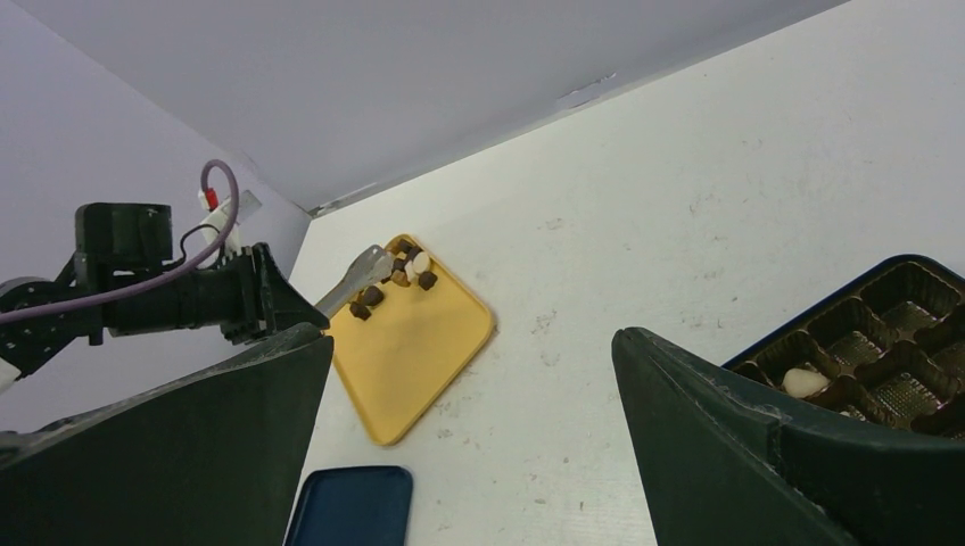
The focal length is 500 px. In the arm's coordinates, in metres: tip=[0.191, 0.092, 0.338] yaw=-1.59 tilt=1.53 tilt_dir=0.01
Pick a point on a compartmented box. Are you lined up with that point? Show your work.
Compartmented box: at (879, 338)
Where the gripper would land, going straight down: (723, 517)
Error right in the picture ≈ 0.145 m
Error up in the picture ≈ 0.105 m
Picture right, in the arm's axes = (cos(yaw), sin(yaw)) = (cos(-1.59), sin(-1.59)) = (-0.019, -1.000)
Picture up, in the arm's axes = (-sin(yaw), cos(yaw)) = (1.000, -0.019)
Move = error right × picture right + error up × picture up = 0.145 × (-0.019, -1.000) + 0.105 × (1.000, -0.019) = (0.102, -0.147) m
New position = tip + move = (0.191, 0.092) + (0.102, -0.147) = (0.293, -0.055) m
Distance to move = √(0.102² + (-0.147)²) = 0.179 m
Lined up (within 0.02 m)? 0.179 ≥ 0.02, so no
